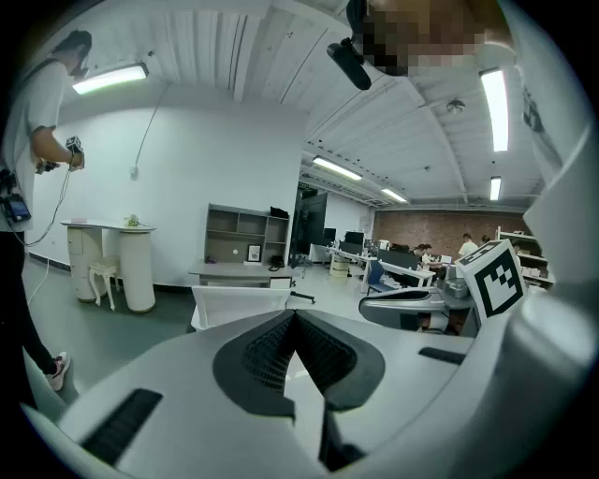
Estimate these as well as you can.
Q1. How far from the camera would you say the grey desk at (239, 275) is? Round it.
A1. Close to 117 centimetres.

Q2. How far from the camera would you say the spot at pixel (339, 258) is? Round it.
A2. Close to 401 centimetres.

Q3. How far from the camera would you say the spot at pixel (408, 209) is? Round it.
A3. Close to 470 centimetres.

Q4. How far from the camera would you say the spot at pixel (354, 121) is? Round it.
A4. Close to 179 centimetres.

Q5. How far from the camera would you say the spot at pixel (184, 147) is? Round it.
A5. Close to 113 centimetres.

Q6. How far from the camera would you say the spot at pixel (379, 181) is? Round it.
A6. Close to 374 centimetres.

